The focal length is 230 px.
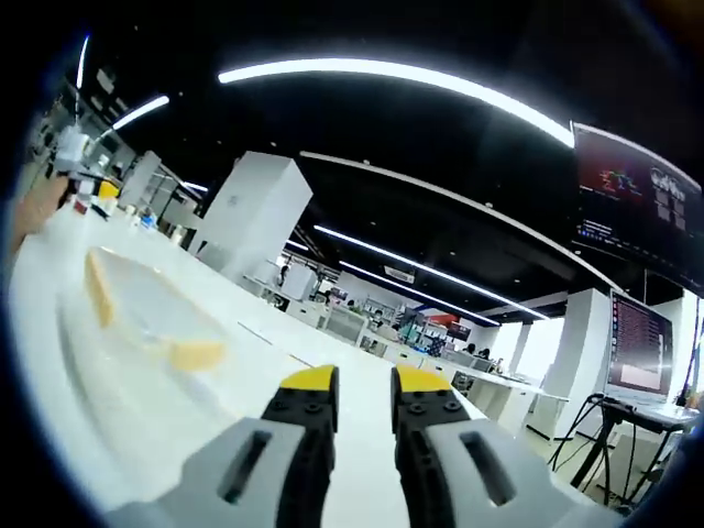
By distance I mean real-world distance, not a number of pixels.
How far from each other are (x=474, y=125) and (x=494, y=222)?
1.55 m

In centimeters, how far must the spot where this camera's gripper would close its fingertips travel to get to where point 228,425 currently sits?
17.6

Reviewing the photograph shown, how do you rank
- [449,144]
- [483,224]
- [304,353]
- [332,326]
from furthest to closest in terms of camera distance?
1. [483,224]
2. [332,326]
3. [449,144]
4. [304,353]

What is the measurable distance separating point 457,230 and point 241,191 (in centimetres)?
343.7

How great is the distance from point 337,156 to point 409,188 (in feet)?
3.62

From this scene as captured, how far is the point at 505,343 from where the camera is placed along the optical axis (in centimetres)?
472.6

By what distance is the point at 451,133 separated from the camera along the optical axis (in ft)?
6.32

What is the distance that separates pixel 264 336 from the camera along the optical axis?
54.4 centimetres

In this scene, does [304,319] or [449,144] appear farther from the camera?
[304,319]

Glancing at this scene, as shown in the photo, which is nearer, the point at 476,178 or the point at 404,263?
the point at 476,178

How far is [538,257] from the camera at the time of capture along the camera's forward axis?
116.00 inches

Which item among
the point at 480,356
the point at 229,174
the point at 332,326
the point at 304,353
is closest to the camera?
the point at 304,353

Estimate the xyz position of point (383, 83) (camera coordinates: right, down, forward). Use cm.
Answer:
(16.8, -172.2, 166.3)

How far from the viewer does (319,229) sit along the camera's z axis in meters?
4.91

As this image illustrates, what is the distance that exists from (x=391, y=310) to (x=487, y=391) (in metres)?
2.56

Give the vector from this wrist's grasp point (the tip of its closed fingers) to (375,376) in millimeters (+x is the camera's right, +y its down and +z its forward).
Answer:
(21, 286, 536)

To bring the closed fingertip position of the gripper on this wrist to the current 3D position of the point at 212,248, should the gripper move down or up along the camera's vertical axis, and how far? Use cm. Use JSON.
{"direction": "up", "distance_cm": 23.3}

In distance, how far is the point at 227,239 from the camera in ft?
9.37

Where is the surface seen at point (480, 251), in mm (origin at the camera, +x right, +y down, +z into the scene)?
(1964, -266, 3628)

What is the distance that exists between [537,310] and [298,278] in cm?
520.8

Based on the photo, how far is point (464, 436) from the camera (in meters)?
0.05

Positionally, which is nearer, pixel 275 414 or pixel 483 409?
pixel 275 414

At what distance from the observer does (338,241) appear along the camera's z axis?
4.92 m

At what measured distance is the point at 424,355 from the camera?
101.06 inches

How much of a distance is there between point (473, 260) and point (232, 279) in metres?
4.01

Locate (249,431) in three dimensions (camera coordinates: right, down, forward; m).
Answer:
(-0.035, 0.050, 0.050)

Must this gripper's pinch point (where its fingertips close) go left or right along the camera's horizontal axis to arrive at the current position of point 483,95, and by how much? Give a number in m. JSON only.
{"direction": "right", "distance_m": 0.847}
